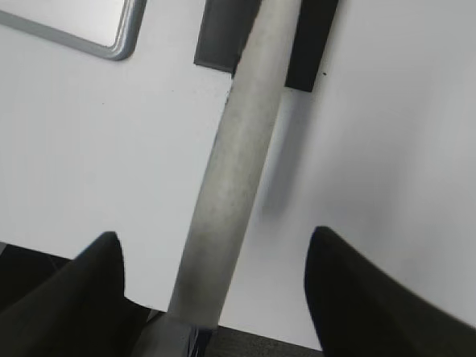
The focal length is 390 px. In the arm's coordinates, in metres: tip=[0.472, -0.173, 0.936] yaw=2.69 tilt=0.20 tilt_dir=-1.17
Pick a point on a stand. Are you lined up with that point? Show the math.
Stand: at (226, 31)
Going straight down, the gripper lands at: (217, 255)
Gap right in the picture ≈ -0.014 m, after correcting for the viewing angle (in raw pixels, the point is right of the landing spot)
Gap up in the picture ≈ 0.075 m
Picture right, in the arm's axes = (cos(yaw), sin(yaw)) = (cos(2.69), sin(2.69)) = (-0.900, 0.436)
Picture up, in the arm's axes = (-sin(yaw), cos(yaw)) = (-0.436, -0.900)
Move = gap right * picture right + gap up * picture up = -0.014 * (-0.900, 0.436) + 0.075 * (-0.436, -0.900) = (-0.020, -0.074) m
Goal = tip + move = (0.472, -0.173) + (-0.020, -0.074) = (0.452, -0.247) m
Distance to move = sqrt((-0.020)^2 + (-0.074)^2) = 0.077 m
Lined up (within 0.02 m)? 0.077 >= 0.02, so no
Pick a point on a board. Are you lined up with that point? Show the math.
Board: at (113, 44)
Going straight down, the gripper lands at: (217, 255)
Gap right in the picture ≈ -0.086 m
Gap up in the picture ≈ 0.067 m
Picture right, in the arm's axes = (cos(yaw), sin(yaw)) = (cos(2.69), sin(2.69)) = (-0.900, 0.436)
Picture up, in the arm's axes = (-sin(yaw), cos(yaw)) = (-0.436, -0.900)
Move = gap right * picture right + gap up * picture up = -0.086 * (-0.900, 0.436) + 0.067 * (-0.436, -0.900) = (0.048, -0.098) m
Goal = tip + move = (0.472, -0.173) + (0.048, -0.098) = (0.520, -0.271) m
Distance to move = sqrt(0.048^2 + (-0.098)^2) = 0.109 m
Lined up (within 0.02 m)? 0.109 >= 0.02, so no
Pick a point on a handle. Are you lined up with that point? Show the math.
Handle: at (231, 172)
Going straight down, the gripper lands at: (217, 255)
Gap right in the picture ≈ 0.004 m
Gap up in the picture ≈ 0.026 m
Picture right, in the arm's axes = (cos(yaw), sin(yaw)) = (cos(2.69), sin(2.69)) = (-0.900, 0.436)
Picture up, in the arm's axes = (-sin(yaw), cos(yaw)) = (-0.436, -0.900)
Move = gap right * picture right + gap up * picture up = 0.004 * (-0.900, 0.436) + 0.026 * (-0.436, -0.900) = (-0.015, -0.022) m
Goal = tip + move = (0.472, -0.173) + (-0.015, -0.022) = (0.457, -0.195) m
Distance to move = sqrt((-0.015)^2 + (-0.022)^2) = 0.027 m
Lined up (within 0.02 m)? 0.027 >= 0.02, so no
